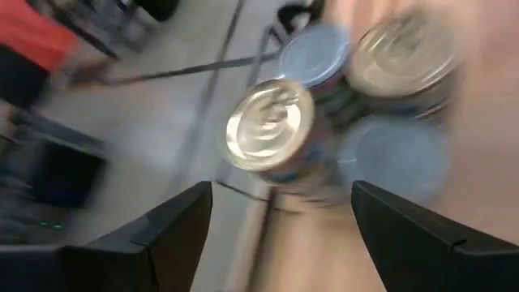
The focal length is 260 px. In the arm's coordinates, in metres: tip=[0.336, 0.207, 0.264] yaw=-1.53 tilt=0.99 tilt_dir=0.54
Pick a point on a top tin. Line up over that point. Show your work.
Top tin: at (271, 120)
Spot straight below the gripper: (403, 247)
Gap right in the picture ≈ -0.047 m
Gap up in the picture ≈ 0.087 m
Picture right, in the arm's axes = (cos(yaw), sin(yaw)) = (cos(-1.53), sin(-1.53)) = (0.041, -0.999)
Picture up, in the arm's axes = (-sin(yaw), cos(yaw)) = (0.999, 0.041)
Move = gap right × picture right + gap up × picture up = -0.047 × (0.041, -0.999) + 0.087 × (0.999, 0.041) = (0.085, 0.051) m
Goal = tip + move = (0.336, 0.207) + (0.085, 0.051) = (0.421, 0.258) m
Length of the move = √(0.085² + 0.051²) = 0.099 m
Lined up before the move (within 0.02 m)? 0.099 ≥ 0.02, so no
